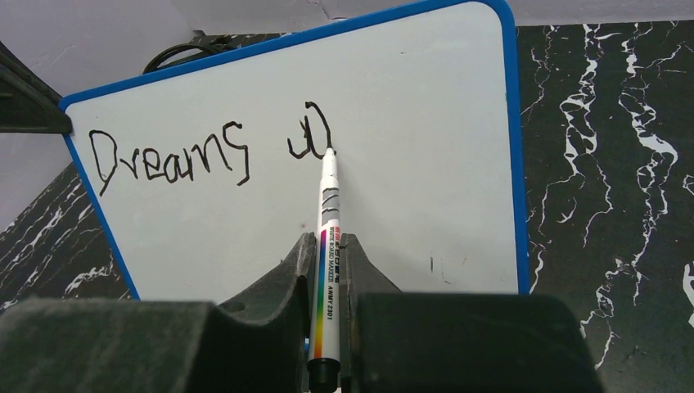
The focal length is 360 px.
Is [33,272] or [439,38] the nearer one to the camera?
[439,38]

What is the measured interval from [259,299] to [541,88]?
39.1 cm

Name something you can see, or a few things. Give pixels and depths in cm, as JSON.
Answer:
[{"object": "white marker", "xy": [328, 246], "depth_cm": 13.3}, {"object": "partly drawn letter", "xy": [313, 135], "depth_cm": 20.5}]

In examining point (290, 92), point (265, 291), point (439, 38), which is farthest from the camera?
point (290, 92)

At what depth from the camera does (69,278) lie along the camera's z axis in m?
0.434

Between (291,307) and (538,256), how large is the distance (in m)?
0.255

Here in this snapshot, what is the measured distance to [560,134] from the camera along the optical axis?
0.328 metres

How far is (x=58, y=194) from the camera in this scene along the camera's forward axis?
55.8 centimetres

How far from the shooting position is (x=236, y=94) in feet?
0.684

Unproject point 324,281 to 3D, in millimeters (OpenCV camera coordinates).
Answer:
(-8, 27, 120)

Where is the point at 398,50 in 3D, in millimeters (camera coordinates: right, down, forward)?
(26, -75, 178)

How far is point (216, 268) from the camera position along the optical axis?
0.258 metres

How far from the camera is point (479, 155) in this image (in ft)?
0.608

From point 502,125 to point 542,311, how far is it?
6.39 inches

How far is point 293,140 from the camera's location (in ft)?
0.687

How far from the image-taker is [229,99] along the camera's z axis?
0.211 metres

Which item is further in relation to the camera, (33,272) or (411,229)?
(33,272)

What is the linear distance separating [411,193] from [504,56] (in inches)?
3.26
